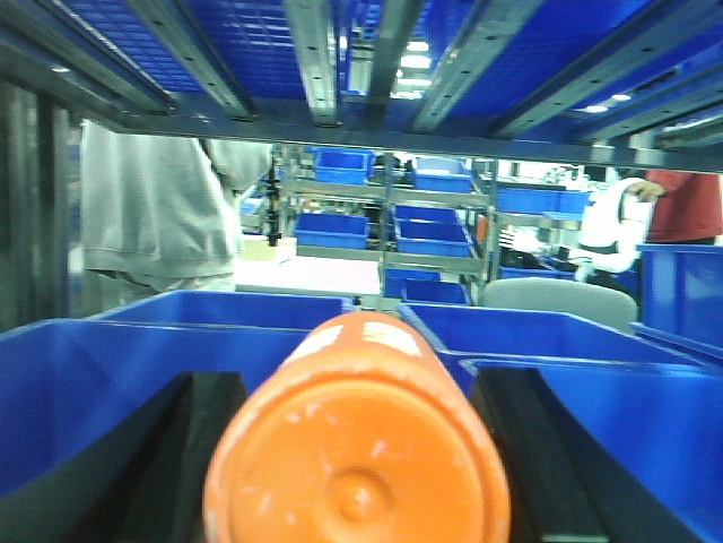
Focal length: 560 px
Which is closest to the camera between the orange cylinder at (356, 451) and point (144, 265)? The orange cylinder at (356, 451).
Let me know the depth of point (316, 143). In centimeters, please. 99.4 cm.
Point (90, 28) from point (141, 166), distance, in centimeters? 72.4 cm.
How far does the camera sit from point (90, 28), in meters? 0.676 m.
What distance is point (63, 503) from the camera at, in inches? 3.0 in.
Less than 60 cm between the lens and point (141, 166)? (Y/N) N.
